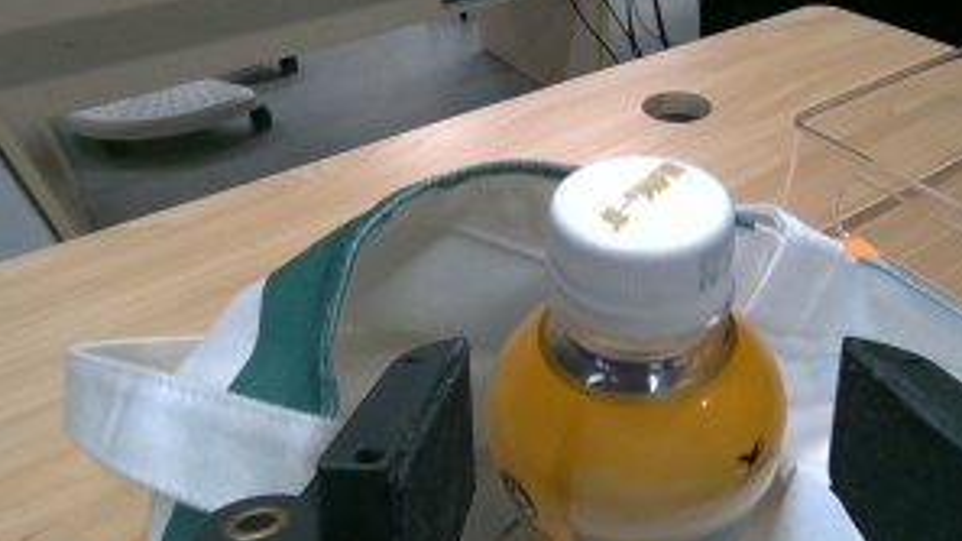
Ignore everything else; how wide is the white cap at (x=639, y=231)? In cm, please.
2.8 cm
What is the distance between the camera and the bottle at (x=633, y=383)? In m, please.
0.118 m
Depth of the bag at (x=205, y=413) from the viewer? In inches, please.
5.6 in
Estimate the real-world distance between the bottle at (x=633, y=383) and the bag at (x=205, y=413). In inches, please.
3.5 in
